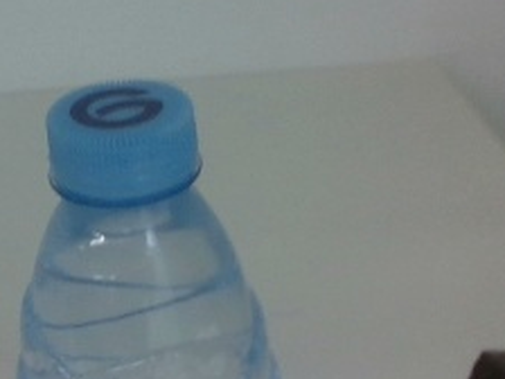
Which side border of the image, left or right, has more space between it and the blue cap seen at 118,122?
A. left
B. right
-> B.
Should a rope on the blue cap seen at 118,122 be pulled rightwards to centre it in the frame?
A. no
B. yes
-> B.
